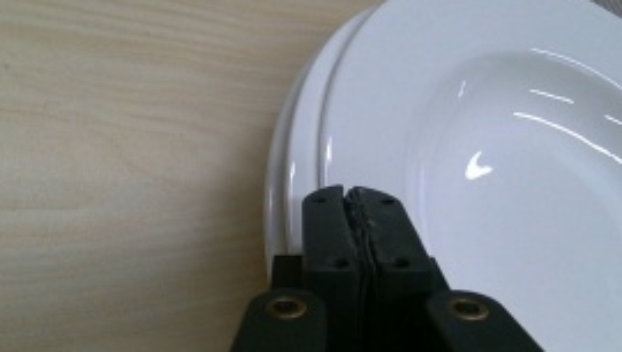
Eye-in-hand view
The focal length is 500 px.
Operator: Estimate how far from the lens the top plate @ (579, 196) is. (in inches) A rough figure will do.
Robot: 8
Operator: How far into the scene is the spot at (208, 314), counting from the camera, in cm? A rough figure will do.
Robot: 14
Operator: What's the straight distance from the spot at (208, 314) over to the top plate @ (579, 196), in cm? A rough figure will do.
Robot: 16
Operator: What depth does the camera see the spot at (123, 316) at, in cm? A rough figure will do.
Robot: 13
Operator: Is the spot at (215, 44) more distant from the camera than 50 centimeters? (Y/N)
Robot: N
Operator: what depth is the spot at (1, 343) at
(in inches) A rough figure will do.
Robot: 4
